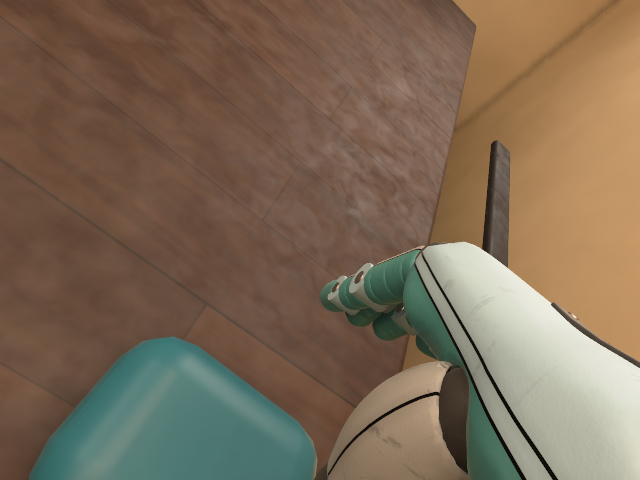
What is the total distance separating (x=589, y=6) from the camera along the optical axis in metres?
1.794

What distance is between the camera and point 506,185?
0.845 metres

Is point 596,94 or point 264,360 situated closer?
point 264,360

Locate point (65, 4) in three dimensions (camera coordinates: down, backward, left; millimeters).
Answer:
(-267, -479, 289)

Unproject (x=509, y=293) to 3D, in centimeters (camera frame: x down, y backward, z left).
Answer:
(1.3, -10.4, -4.6)

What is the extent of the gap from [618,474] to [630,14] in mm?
2086

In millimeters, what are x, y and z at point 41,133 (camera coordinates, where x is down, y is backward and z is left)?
(-99, -393, 259)

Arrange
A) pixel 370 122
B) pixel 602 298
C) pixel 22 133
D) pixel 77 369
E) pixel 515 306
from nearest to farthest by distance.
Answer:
1. pixel 515 306
2. pixel 77 369
3. pixel 22 133
4. pixel 370 122
5. pixel 602 298

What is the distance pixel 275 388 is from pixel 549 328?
1.163 ft

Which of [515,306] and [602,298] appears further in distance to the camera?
[602,298]

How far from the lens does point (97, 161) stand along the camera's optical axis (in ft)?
1.352

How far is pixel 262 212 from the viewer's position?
0.503m

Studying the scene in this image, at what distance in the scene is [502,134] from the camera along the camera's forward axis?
1820mm

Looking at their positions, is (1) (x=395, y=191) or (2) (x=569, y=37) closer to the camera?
(1) (x=395, y=191)

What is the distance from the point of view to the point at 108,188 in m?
0.406

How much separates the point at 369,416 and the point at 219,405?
0.220 m

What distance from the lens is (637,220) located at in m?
0.946

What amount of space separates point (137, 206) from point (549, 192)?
1234 mm

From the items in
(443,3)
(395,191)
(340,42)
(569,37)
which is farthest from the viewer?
(569,37)

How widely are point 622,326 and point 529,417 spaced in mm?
930

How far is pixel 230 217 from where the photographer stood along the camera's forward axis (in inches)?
18.62

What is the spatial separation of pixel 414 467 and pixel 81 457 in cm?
22.9

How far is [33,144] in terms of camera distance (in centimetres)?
38.4
